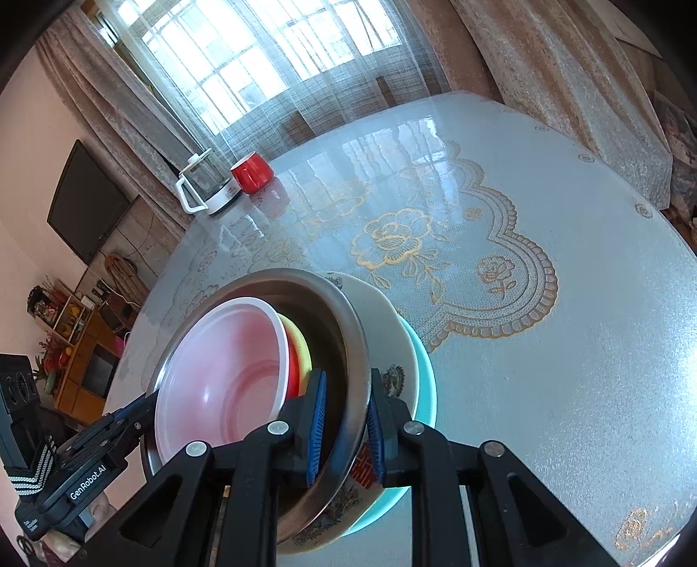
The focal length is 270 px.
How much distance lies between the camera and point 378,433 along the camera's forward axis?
78 mm

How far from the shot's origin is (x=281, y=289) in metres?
0.167

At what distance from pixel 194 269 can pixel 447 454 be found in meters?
0.565

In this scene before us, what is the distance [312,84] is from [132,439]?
1.128 metres

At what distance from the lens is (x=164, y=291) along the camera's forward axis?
53.6 cm

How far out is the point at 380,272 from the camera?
25.6 centimetres

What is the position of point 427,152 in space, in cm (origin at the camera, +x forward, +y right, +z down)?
(36.3, 13.6, -24.3)

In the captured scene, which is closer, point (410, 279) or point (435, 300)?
point (435, 300)

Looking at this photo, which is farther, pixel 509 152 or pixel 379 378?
pixel 509 152

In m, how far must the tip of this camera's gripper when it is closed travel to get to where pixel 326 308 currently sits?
0.037

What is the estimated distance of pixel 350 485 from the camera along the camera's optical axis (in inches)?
4.12

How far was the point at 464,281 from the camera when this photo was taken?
0.207 metres

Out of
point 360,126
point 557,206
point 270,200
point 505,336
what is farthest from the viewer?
point 360,126

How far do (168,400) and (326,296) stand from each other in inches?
5.05

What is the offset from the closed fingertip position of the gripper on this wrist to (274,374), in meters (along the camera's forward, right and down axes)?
(0.038, -0.045, 0.009)

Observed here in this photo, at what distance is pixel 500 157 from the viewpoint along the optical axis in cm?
28.3

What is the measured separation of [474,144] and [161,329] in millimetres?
634

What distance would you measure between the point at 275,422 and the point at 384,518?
116mm

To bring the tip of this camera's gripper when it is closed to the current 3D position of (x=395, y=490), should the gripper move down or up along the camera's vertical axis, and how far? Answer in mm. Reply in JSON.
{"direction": "down", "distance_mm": 64}

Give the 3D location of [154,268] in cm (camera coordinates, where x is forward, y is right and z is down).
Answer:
(155.5, -133.2, -25.9)

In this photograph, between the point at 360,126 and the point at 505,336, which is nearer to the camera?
the point at 505,336

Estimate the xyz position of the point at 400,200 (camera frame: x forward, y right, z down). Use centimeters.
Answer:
(31.3, 7.3, -13.0)

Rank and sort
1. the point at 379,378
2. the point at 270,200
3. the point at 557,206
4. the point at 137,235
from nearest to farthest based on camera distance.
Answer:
the point at 379,378
the point at 557,206
the point at 270,200
the point at 137,235

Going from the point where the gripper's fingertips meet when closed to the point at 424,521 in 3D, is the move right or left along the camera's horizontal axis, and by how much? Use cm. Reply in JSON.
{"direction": "right", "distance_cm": 1.7}

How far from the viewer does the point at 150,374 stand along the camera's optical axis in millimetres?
356

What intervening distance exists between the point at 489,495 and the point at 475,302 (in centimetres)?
16.5

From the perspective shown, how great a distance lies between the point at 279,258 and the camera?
35.7cm
